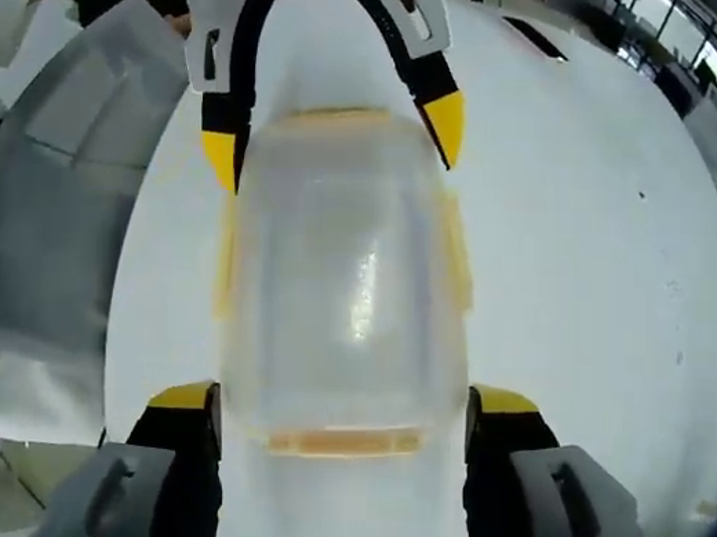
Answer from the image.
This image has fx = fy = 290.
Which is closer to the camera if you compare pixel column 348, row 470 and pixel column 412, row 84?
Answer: pixel column 412, row 84
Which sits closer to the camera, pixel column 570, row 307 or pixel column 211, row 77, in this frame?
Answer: pixel column 211, row 77
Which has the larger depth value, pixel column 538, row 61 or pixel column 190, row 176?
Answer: pixel column 538, row 61
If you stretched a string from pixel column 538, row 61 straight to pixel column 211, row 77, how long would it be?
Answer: 0.48 m
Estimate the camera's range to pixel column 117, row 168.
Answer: 0.22 m
